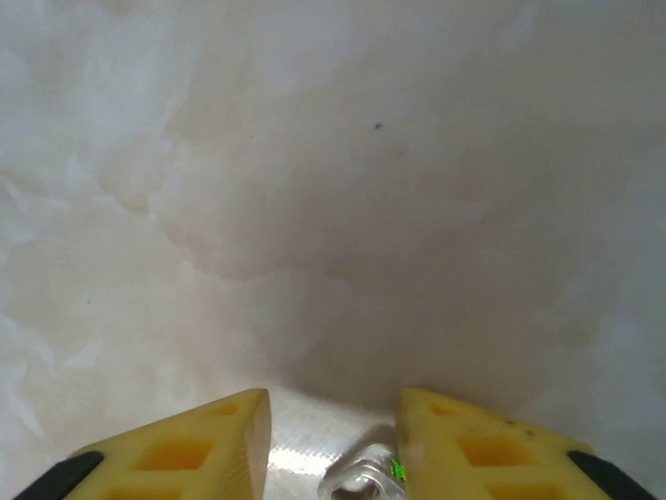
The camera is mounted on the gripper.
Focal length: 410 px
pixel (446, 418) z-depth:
3.0 inches
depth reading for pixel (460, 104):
3.2 inches
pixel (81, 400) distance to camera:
5.0 inches
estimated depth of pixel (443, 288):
3.4 inches
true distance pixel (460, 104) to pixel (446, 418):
2.4 inches
